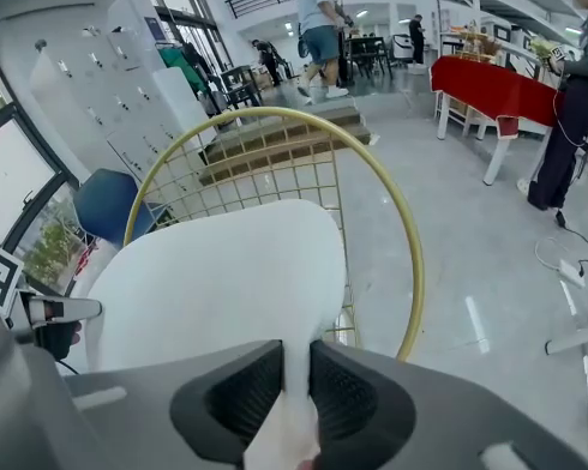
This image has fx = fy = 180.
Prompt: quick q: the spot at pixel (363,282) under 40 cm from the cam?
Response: no

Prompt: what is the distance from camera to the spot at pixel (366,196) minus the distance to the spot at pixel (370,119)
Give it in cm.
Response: Around -72.2 cm, I think.

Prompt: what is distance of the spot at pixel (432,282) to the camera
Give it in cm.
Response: Roughly 64.8 cm from the viewpoint.

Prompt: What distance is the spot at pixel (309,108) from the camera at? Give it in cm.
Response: Close to 182.0 cm.

